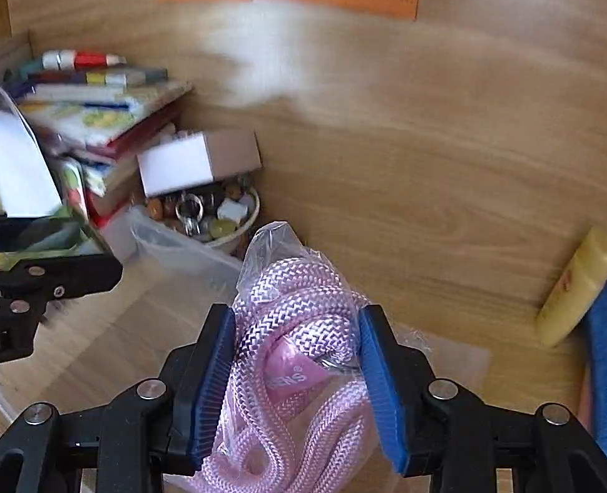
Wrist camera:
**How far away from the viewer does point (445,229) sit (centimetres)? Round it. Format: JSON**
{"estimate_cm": 30}

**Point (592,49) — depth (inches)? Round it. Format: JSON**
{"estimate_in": 7}

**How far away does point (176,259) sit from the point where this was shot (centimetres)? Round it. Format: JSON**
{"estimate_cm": 27}

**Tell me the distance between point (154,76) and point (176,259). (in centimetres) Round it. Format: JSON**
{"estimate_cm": 16}

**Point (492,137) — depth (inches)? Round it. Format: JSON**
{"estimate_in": 10}

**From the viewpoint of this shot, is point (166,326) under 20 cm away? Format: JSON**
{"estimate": false}

